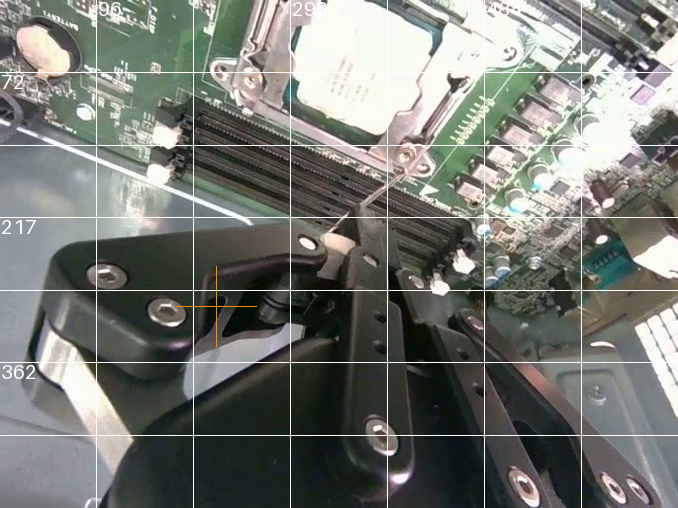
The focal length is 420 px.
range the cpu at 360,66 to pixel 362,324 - 4.1 in
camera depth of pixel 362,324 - 3.5 in
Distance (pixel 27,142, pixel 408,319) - 7.4 in
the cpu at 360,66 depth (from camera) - 6.0 in
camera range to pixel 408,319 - 4.4 in
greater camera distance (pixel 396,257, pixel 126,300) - pixel 396,257
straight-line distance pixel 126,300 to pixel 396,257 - 3.5 in
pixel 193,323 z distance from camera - 2.9 in
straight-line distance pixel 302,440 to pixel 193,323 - 1.1 in
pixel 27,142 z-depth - 7.4 in
